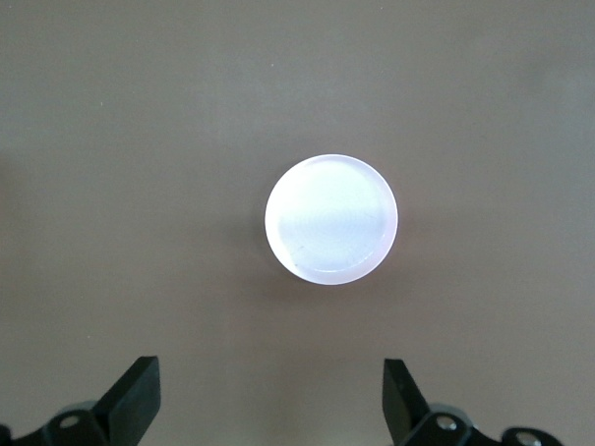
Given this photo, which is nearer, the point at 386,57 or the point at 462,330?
the point at 386,57

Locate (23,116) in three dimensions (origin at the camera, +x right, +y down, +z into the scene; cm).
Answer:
(-38.3, -14.9, 53.2)

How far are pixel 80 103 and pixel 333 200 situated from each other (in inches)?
14.89

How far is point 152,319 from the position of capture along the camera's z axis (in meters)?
0.58

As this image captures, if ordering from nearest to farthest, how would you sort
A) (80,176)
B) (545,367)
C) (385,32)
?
(385,32) → (80,176) → (545,367)

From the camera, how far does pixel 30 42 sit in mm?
516

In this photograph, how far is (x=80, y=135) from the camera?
0.54 meters

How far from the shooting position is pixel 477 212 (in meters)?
0.55

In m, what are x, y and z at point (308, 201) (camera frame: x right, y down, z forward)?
(0.015, -0.030, 0.544)

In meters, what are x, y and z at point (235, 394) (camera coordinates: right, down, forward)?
(-0.099, 0.274, 0.601)

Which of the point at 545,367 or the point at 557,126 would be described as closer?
the point at 557,126

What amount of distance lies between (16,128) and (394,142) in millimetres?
532

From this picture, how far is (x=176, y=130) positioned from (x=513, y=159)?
1.563 ft

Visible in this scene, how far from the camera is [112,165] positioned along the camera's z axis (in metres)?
0.54

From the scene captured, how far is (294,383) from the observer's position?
0.60m

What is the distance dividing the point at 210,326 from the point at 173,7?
45.3cm

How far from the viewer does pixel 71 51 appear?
20.38 inches

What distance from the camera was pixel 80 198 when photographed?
0.55 metres

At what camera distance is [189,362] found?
0.59 meters

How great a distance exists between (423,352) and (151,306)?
0.42 m

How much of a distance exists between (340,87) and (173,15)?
0.796ft

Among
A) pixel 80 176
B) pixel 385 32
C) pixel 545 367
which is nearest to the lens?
pixel 385 32
